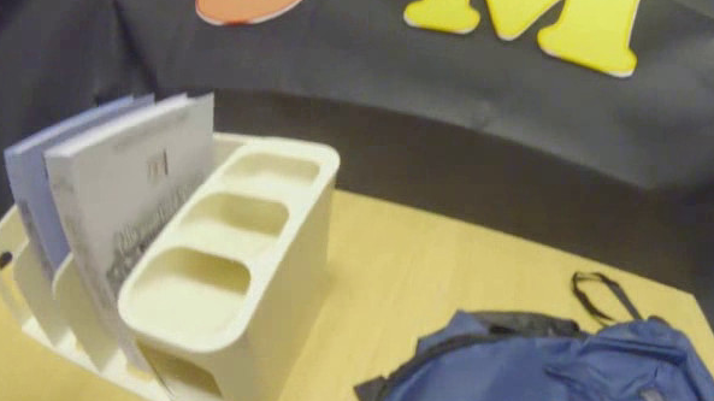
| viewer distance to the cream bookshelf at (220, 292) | 23.4 cm |
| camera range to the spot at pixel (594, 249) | 49.8 cm |
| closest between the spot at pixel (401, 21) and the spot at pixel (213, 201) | The spot at pixel (213, 201) |
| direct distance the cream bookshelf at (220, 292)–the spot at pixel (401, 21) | 45.7 cm |
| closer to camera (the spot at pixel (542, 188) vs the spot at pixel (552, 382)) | The spot at pixel (552, 382) |
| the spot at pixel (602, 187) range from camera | 44.9 cm |
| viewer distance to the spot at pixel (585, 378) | 25.8 cm |
